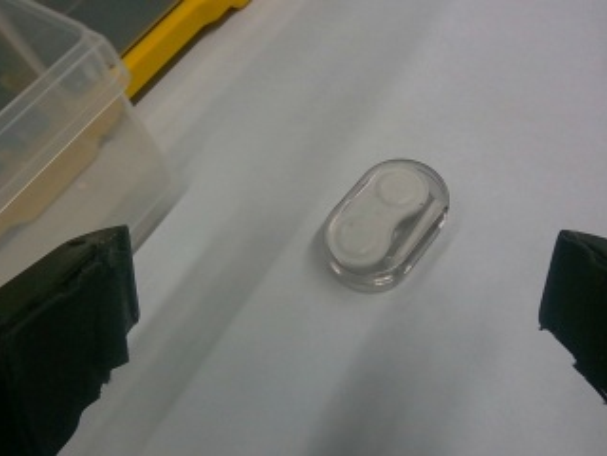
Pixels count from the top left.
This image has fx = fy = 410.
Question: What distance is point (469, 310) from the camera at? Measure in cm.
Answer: 17.6 centimetres

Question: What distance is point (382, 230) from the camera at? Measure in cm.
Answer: 17.8 centimetres

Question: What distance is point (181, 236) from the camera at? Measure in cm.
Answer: 20.8 centimetres

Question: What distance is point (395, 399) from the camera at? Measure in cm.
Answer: 16.4 centimetres

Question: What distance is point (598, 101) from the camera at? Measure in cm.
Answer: 21.7 centimetres

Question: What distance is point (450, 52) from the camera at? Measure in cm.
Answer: 24.4 centimetres

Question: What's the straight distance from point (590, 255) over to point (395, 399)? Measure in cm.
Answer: 11.1 centimetres

